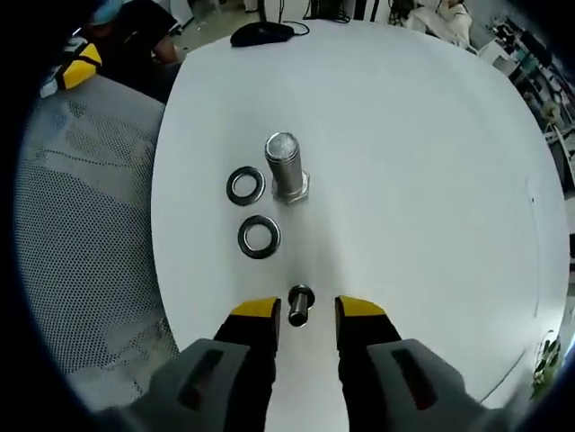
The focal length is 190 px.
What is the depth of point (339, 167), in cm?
16.4
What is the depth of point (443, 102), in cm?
18.2
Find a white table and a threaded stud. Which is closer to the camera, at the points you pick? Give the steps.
White table: at (422, 162), depth ~ 16.3 cm
Threaded stud: at (285, 166), depth ~ 10.1 cm
Compare the depths: 10.1 < 16.3
Answer: threaded stud
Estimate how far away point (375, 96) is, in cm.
18.2
